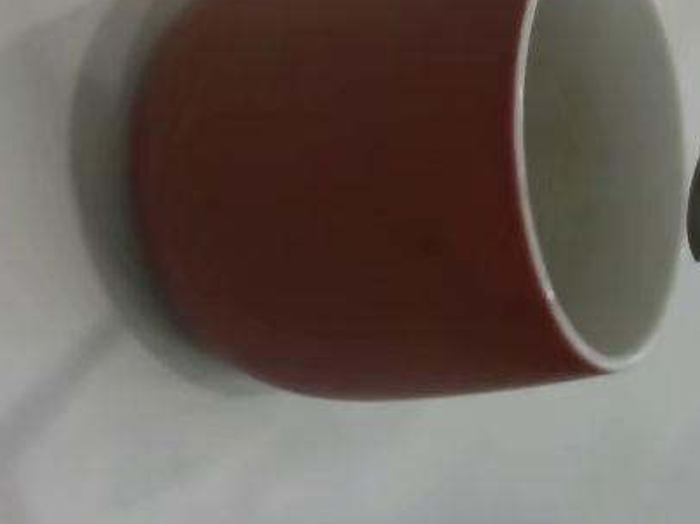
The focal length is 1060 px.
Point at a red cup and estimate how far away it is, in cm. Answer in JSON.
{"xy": [410, 179], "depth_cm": 17.0}
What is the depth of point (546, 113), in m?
0.226
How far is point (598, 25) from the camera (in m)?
0.211
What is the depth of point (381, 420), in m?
0.284
